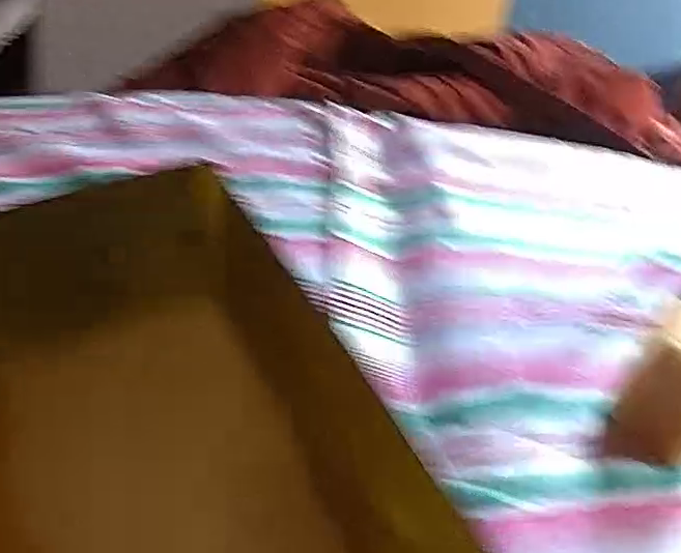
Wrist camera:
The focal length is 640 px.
more remote of the spot at pixel column 246, row 260 and the spot at pixel column 6, row 111: spot at pixel column 6, row 111
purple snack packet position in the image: Not found.
pixel of the striped cloth: column 562, row 223
pixel of the open gold box: column 44, row 492
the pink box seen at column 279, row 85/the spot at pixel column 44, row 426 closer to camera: No pink box in this image.
